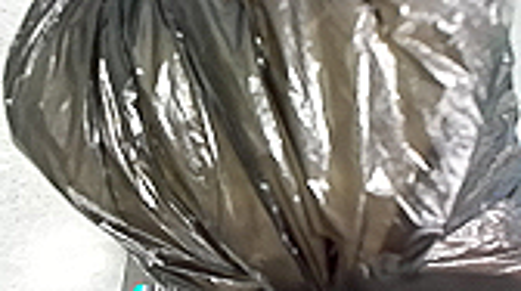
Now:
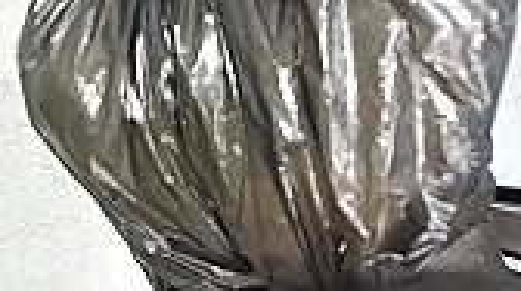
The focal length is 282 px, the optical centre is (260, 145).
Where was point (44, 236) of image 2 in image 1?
out of view
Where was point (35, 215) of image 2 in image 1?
out of view
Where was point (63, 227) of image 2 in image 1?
out of view
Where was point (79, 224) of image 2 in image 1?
out of view
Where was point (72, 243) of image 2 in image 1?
out of view
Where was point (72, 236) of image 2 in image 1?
out of view
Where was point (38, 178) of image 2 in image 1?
out of view
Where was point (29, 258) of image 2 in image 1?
out of view
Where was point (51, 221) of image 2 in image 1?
out of view
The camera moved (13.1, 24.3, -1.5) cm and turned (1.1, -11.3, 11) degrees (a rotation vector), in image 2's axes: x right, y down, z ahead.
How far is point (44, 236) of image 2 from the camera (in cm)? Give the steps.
Match in image 1: out of view, so can't triangulate
Depth ≈ 61.7 cm
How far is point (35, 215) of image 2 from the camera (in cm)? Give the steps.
Match in image 1: out of view, so can't triangulate
Depth ≈ 60.7 cm
